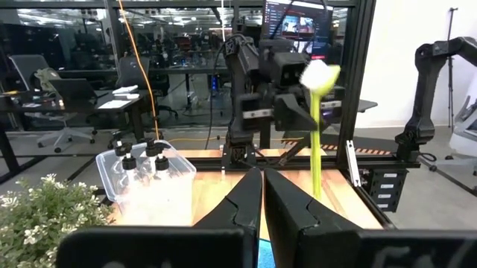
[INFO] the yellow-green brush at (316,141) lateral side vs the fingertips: Right.
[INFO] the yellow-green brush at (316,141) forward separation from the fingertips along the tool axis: 21.4 cm.
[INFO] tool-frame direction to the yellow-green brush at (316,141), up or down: Down.
